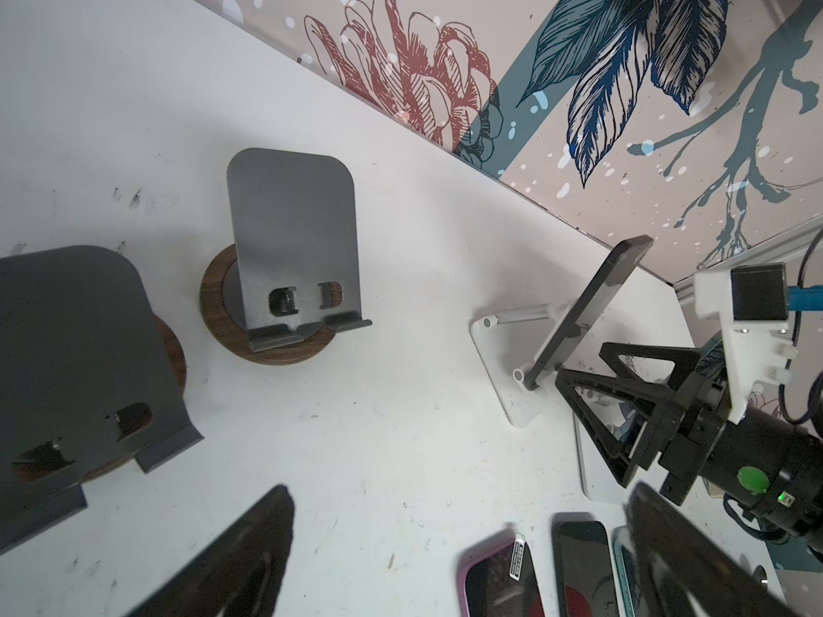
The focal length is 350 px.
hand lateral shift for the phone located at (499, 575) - right: 1.3 in
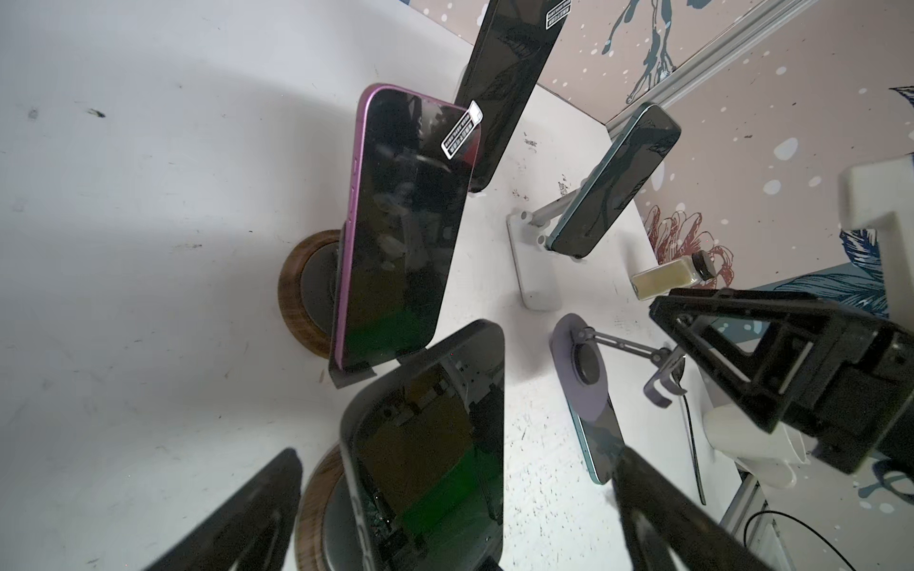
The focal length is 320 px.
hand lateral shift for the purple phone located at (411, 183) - left: 0.9 in
